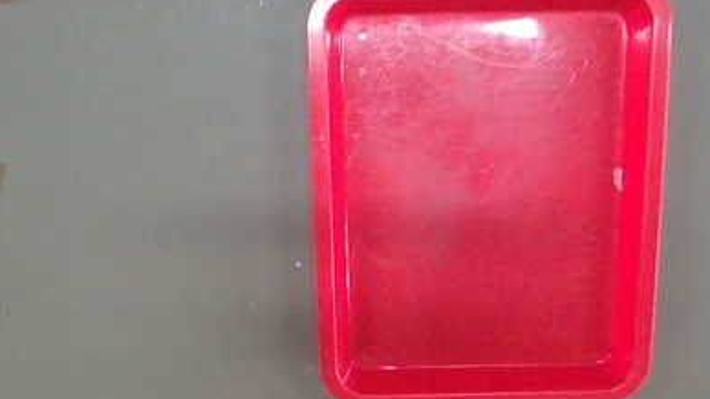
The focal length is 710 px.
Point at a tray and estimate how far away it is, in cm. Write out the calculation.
Location: (489, 108)
Endpoints: (314, 194), (661, 186)
Span in the image = √((661 − 314)² + (194 − 186)²) = 347 px
True span ≈ 26.3 cm
Distance = focal length × true span ÷ span in the image = 710 × 26.3 ÷ 347 = 53.8 cm
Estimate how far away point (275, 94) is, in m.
0.546
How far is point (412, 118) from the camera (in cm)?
54.8
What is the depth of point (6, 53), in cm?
54.0
